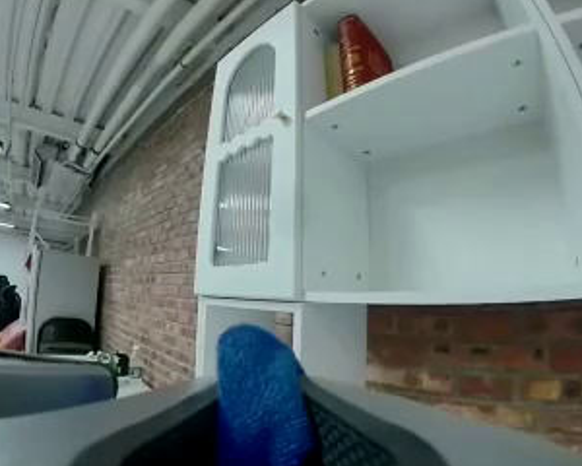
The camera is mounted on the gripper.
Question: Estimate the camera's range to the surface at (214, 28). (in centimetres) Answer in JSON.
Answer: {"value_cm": 127}

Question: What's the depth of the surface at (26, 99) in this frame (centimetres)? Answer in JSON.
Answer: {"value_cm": 197}

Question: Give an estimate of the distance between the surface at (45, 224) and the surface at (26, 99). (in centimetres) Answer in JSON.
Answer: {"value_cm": 130}

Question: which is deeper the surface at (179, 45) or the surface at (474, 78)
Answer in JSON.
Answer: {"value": "surface at (179, 45)"}

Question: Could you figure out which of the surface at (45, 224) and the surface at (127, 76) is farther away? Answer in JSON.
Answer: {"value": "surface at (45, 224)"}

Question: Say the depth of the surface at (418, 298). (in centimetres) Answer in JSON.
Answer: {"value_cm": 34}

